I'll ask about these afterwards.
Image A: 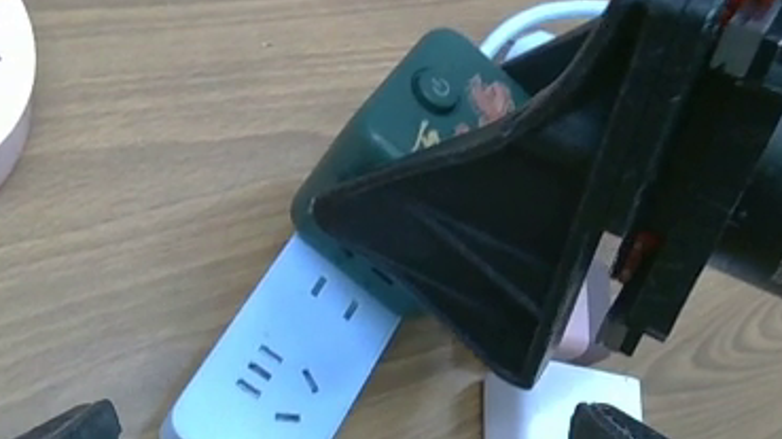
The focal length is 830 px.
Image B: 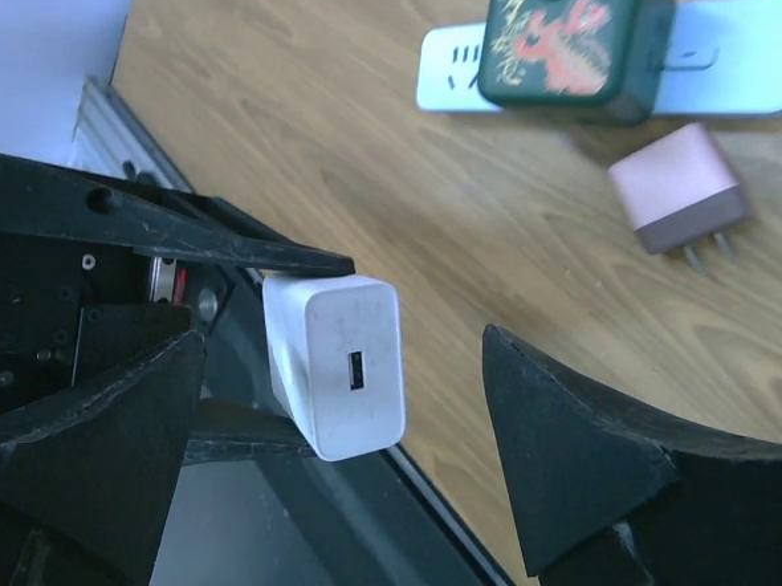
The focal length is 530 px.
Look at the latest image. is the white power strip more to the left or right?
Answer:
Right.
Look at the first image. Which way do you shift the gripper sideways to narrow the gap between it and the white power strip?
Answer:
Left.
